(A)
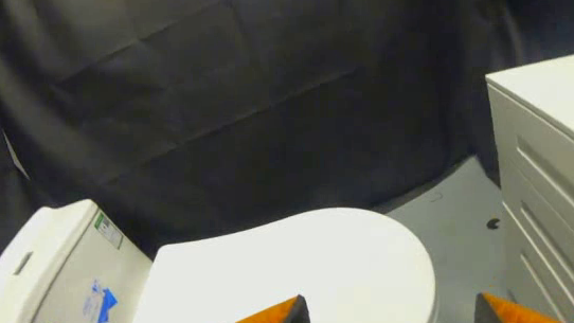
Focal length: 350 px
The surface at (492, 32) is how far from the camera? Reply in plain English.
90.9 cm.
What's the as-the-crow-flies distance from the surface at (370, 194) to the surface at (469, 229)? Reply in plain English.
It's about 39.0 cm.
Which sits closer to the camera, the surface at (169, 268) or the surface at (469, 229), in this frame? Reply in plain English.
The surface at (169, 268), by the look of it.
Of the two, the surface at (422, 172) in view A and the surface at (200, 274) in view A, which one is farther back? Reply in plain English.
It's the surface at (422, 172) in view A.
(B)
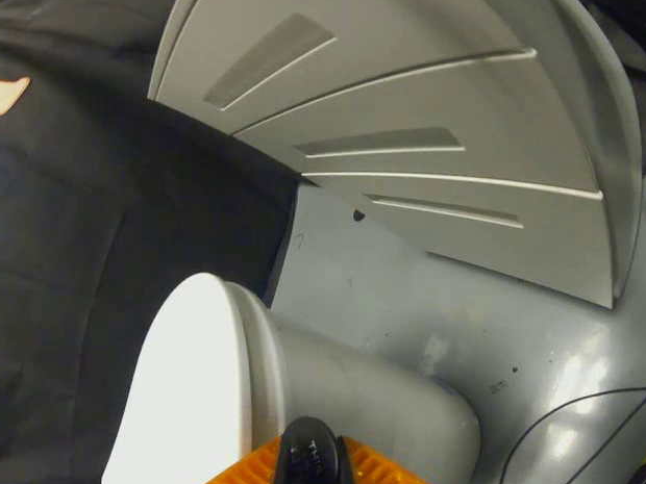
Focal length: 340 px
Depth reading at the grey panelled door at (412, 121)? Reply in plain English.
The depth is 20.5 cm.
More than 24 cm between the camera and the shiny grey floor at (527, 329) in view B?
yes
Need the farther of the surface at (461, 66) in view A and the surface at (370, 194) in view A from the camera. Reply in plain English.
The surface at (370, 194) in view A, by depth.
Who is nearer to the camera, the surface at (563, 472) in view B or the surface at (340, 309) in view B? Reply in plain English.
The surface at (563, 472) in view B is closest.
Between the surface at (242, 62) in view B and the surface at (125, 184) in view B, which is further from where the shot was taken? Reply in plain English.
That would be the surface at (125, 184) in view B.
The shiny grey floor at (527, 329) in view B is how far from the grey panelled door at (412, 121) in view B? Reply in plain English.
Estimated: 38.7 cm.
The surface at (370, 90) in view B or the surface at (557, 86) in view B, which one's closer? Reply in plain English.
Looks like the surface at (557, 86) in view B.
